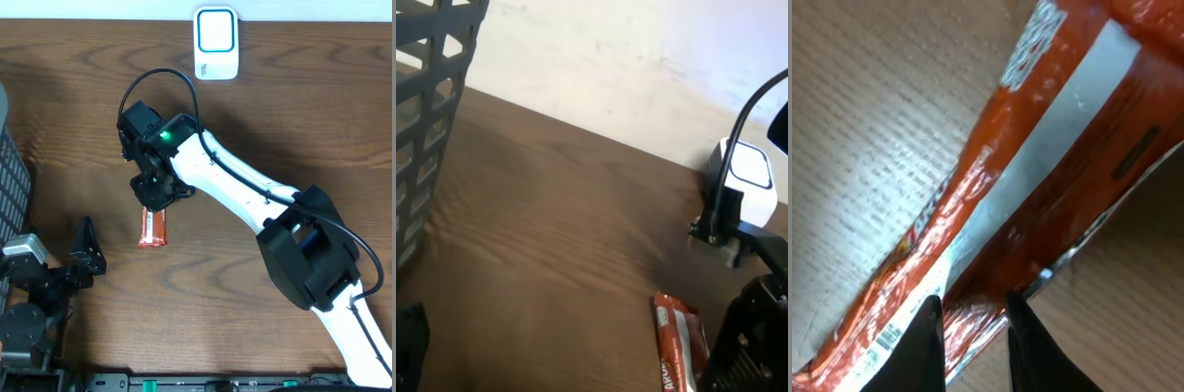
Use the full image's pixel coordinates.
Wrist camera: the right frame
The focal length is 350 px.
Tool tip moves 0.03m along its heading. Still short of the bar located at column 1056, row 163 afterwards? No
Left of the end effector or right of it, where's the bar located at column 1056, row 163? I'd say right.
